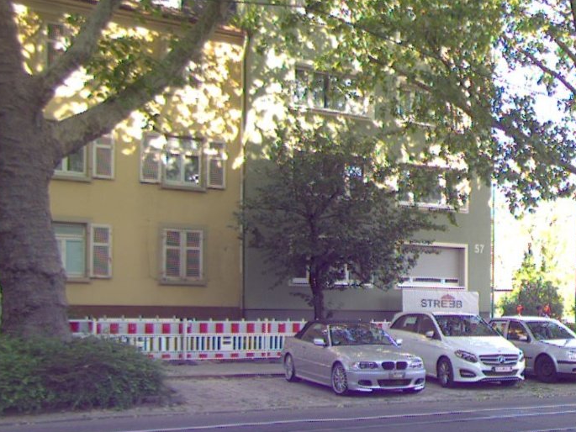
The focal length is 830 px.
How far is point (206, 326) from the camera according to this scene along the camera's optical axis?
2159 cm

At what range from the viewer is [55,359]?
45.0ft

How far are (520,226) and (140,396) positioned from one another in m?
52.6

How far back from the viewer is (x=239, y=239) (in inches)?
1130

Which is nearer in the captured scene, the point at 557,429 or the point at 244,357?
the point at 557,429

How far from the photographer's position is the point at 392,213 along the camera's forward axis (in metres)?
30.4

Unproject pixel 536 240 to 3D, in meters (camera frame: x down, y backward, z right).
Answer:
(1.65, -62.36, 19.16)

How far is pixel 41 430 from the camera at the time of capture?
1008 cm

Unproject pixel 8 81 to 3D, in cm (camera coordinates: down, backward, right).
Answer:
(-208, -1527, -443)

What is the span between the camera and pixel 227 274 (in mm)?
28544

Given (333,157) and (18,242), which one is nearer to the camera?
(18,242)

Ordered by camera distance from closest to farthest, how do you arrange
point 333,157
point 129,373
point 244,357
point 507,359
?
point 129,373 < point 507,359 < point 244,357 < point 333,157

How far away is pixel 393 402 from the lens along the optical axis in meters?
13.0

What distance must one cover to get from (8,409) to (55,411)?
699 millimetres

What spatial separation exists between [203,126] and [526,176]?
1287 centimetres

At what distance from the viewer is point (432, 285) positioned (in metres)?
29.7

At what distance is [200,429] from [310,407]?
8.53ft

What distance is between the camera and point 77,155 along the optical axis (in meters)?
27.5

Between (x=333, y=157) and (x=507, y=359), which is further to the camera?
(x=333, y=157)

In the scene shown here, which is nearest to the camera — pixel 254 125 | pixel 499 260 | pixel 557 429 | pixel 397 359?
pixel 557 429

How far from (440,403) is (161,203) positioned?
55.6 ft

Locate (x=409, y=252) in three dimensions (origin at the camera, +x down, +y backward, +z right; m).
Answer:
(1.07, -26.36, 3.86)

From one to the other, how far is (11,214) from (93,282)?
40.3 feet
